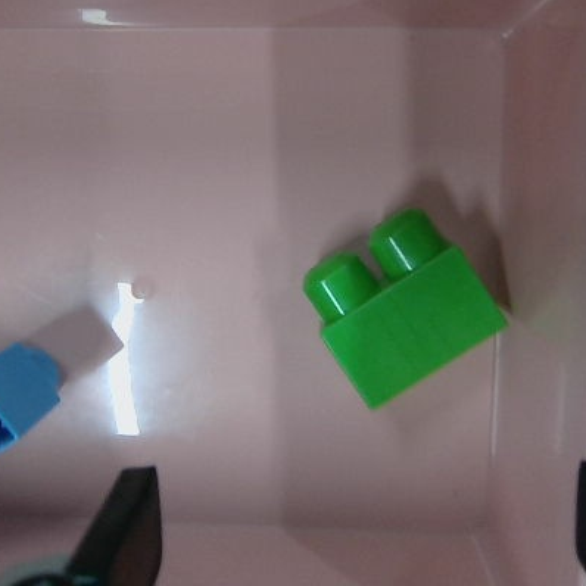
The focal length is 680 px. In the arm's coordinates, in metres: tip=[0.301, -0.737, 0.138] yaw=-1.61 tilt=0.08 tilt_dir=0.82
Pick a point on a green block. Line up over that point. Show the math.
Green block: pixel (401, 327)
Spot straight below the gripper: (362, 371)
Error right in the image ≈ 0.015 m
Error up in the image ≈ 0.018 m
Image right, in the arm's axes = (cos(yaw), sin(yaw)) = (cos(-1.61), sin(-1.61)) = (-0.039, -0.999)
Image up, in the arm's axes = (-sin(yaw), cos(yaw)) = (0.999, -0.039)
Move = error right · image right + error up · image up = 0.015 · (-0.039, -0.999) + 0.018 · (0.999, -0.039) = (0.017, -0.016) m
New position = tip + move = (0.301, -0.737) + (0.017, -0.016) = (0.318, -0.753) m
Distance to move = √(0.017² + (-0.016)²) = 0.023 m
Lined up before the move (within 0.02 m)? 0.023 ≥ 0.02, so no
